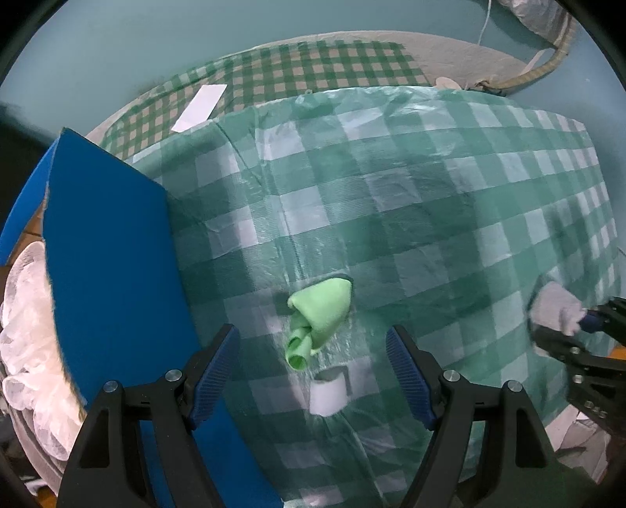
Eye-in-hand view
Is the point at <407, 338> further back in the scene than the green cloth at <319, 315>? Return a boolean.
False

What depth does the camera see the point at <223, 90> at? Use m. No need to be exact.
0.52 metres

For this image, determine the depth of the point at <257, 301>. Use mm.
155 millimetres

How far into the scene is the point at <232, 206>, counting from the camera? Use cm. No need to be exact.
16 centimetres

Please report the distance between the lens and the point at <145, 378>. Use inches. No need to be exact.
3 inches

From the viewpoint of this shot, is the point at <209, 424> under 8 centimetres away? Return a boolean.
False

